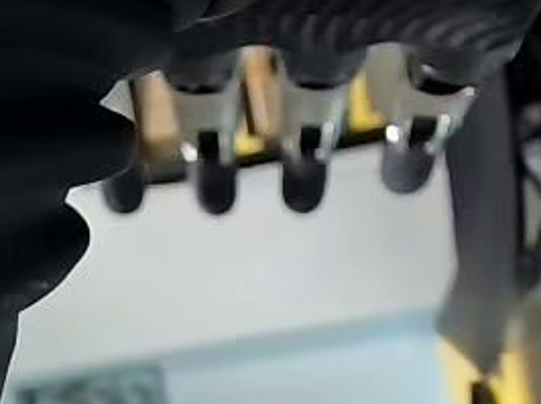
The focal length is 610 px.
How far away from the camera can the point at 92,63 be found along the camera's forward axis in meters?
0.06

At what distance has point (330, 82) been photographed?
0.474 feet

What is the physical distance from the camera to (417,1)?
0.322 feet

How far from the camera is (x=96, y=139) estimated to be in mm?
66

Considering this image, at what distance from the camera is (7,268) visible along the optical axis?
0.06m

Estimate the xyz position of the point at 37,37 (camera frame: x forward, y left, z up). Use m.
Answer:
(0.055, 0.021, 0.014)

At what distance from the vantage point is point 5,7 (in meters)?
0.05

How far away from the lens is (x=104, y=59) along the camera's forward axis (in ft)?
0.21

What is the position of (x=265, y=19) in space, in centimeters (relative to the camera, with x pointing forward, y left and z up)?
(10.0, 0.1, 2.8)

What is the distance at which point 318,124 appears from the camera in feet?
0.54

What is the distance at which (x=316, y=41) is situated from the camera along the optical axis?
4.28 inches
